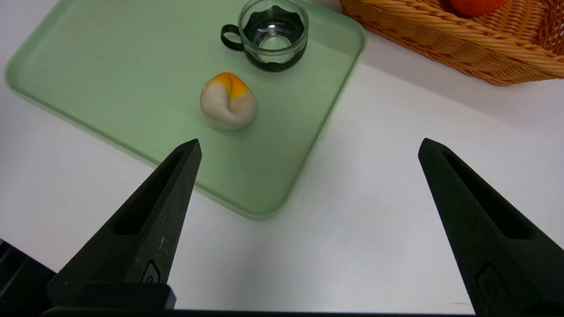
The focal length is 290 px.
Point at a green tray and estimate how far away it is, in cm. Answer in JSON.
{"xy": [116, 60], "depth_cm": 35.5}
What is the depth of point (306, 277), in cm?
28.9
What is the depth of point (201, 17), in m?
0.37
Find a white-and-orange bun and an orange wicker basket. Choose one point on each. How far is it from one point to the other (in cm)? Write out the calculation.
White-and-orange bun: pixel (228, 100), depth ≈ 29.6 cm
Orange wicker basket: pixel (502, 46), depth ≈ 25.4 cm
Offset across the image ≈ 25.7 cm
Depth offset = 29.6 − 25.4 = 4.2 cm
Distance = √(offset across the image² + depth offset²) = √(25.7² + 4.2²) = 26.0 cm
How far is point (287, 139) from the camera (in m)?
0.33
